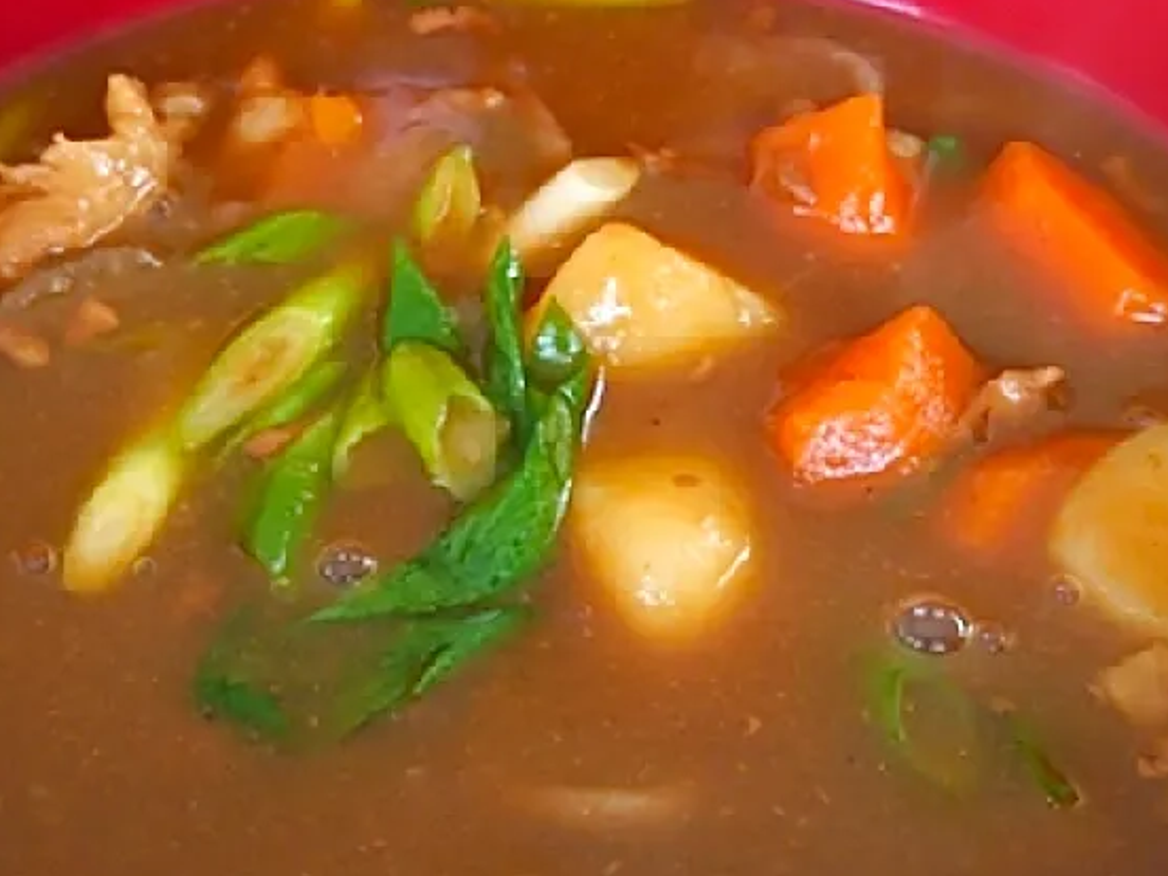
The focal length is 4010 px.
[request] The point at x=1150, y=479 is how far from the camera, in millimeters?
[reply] Its depth is about 333mm.
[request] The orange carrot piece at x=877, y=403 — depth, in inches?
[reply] Maybe 13.2in.
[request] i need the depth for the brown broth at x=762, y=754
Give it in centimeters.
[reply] It's roughly 31.2cm from the lens.
